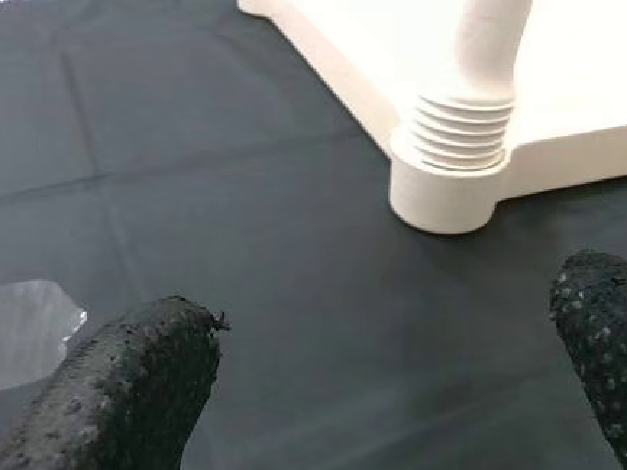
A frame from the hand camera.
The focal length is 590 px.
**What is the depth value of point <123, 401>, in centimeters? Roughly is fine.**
approximately 7 centimeters

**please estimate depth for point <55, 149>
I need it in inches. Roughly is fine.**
approximately 13 inches

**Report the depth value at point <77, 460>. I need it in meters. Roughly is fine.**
approximately 0.06 meters

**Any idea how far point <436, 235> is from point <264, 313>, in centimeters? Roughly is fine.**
approximately 9 centimeters

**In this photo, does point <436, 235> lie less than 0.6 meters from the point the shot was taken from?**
yes

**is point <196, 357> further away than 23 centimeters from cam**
no

